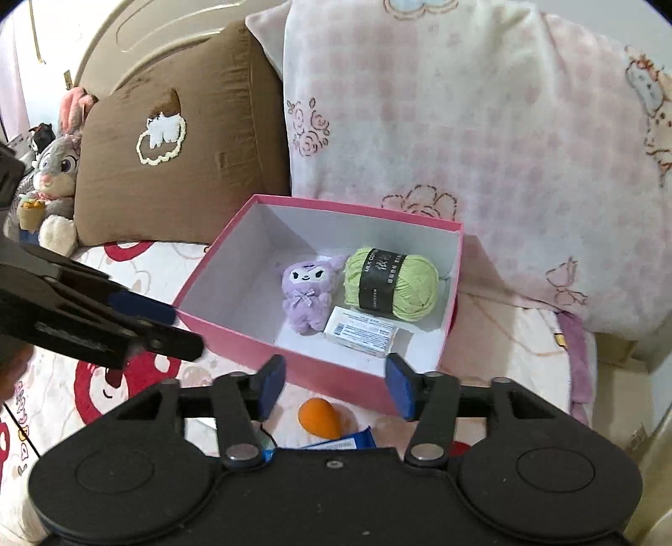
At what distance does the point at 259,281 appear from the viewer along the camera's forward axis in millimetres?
464

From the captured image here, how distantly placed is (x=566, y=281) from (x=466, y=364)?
0.552ft

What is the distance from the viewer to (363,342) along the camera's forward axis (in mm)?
358

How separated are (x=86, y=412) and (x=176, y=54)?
0.63 metres

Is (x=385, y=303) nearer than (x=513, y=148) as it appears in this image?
No

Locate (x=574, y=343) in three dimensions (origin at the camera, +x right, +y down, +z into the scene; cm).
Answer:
(31.1, 6.7, 31.1)

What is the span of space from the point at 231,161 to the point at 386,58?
9.90 inches

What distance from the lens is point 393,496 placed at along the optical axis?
1.81 inches

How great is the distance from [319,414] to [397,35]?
399mm

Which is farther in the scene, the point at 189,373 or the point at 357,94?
the point at 189,373

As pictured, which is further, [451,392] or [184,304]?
[184,304]

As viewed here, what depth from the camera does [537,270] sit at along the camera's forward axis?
327 millimetres

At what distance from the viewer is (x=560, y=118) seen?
211mm

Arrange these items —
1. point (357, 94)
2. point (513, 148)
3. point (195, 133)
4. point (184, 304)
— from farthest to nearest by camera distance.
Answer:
1. point (195, 133)
2. point (184, 304)
3. point (357, 94)
4. point (513, 148)

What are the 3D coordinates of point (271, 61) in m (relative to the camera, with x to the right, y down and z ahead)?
(-0.084, -0.312, 0.334)

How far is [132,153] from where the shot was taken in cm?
45.4

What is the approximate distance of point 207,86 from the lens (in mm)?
344

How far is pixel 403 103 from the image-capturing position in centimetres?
28.2

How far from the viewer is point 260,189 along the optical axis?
0.43m

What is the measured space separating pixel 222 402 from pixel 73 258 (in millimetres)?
850

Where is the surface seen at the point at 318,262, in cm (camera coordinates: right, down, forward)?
(-2.1, -3.9, 42.5)

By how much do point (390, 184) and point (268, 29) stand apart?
0.870 ft

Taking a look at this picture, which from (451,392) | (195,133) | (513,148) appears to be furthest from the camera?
(195,133)
